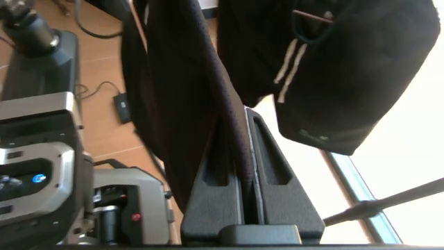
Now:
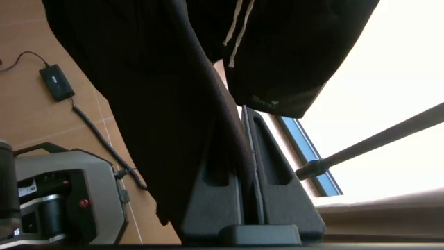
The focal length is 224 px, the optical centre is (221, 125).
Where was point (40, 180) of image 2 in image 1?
[104, 192]
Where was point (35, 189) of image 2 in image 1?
[99, 199]
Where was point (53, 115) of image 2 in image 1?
[119, 135]
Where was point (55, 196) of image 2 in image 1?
[113, 207]
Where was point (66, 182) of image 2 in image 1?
[123, 195]
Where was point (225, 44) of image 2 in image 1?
[276, 81]
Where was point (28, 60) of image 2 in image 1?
[106, 88]
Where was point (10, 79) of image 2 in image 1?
[91, 103]
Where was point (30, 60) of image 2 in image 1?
[107, 89]
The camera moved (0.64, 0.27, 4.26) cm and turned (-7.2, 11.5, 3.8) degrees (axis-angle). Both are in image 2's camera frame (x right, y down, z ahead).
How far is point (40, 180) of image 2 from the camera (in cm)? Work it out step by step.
Same point in image 1: (104, 192)
Lens distortion: small
With the camera's turn undone = (104, 192) rotated by (7.2, -11.5, -3.8) degrees = (49, 179)
Shift in x = 49 − 40 = 9 px, too small to triangulate
Estimated depth ≈ 86.1 cm
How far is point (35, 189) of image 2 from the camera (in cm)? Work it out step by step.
Same point in image 1: (99, 199)
Lens distortion: small
With the camera's turn undone = (99, 199) rotated by (7.2, -11.5, -3.8) degrees = (44, 187)
Shift in x = 44 − 35 = 9 px, too small to triangulate
Estimated depth ≈ 84.4 cm
